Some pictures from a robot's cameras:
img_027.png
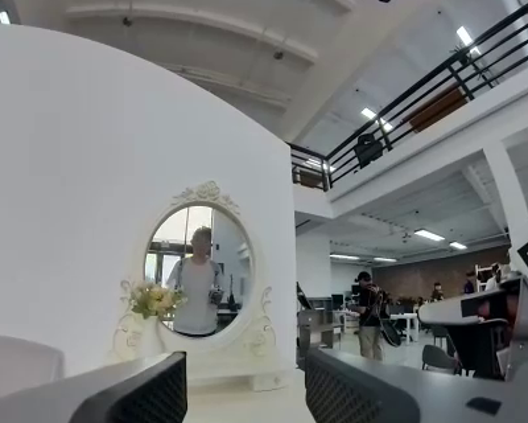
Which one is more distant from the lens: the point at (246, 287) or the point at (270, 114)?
It would be the point at (270, 114).
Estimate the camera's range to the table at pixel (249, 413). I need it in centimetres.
The depth is 40 centimeters.
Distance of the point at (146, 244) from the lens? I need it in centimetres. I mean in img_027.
Approximately 67 centimeters.
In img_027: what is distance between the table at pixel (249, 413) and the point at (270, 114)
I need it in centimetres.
I get 619 centimeters.
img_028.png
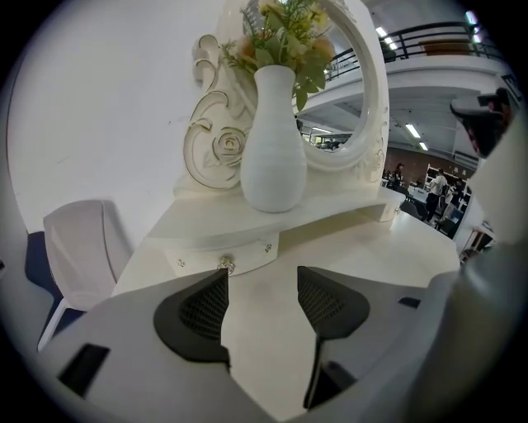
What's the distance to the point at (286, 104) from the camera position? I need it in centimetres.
I'd estimate 13 centimeters.
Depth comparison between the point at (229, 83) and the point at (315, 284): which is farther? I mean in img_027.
My answer is the point at (229, 83).
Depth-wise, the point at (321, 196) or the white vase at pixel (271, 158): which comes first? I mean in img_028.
The white vase at pixel (271, 158), I think.
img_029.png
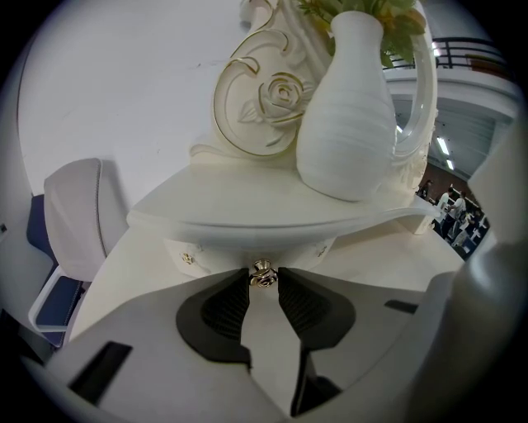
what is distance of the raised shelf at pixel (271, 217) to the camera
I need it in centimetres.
Roughly 7 centimeters.
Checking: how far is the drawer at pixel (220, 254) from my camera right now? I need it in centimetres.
Roughly 10 centimeters.
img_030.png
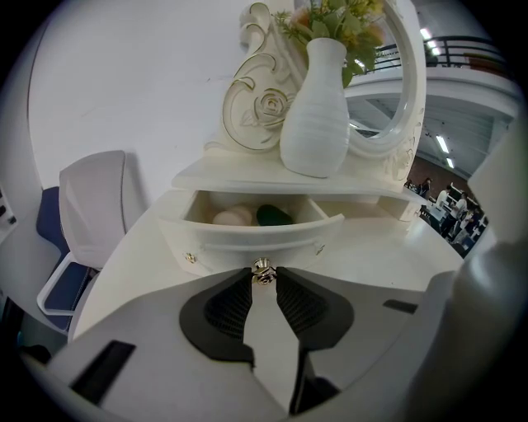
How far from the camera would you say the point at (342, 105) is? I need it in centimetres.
Somewhere near 11 centimeters.
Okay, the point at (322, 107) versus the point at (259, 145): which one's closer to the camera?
It looks like the point at (322, 107) is nearer.
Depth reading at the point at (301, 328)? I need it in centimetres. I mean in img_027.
It's roughly 334 centimeters from the lens.
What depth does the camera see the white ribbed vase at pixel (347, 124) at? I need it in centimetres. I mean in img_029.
About 8 centimeters from the camera.
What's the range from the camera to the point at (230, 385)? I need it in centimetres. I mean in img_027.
Depth: 57 centimeters.
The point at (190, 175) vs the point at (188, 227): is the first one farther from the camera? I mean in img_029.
yes
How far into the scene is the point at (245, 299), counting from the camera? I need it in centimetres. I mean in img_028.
Roughly 15 centimeters.
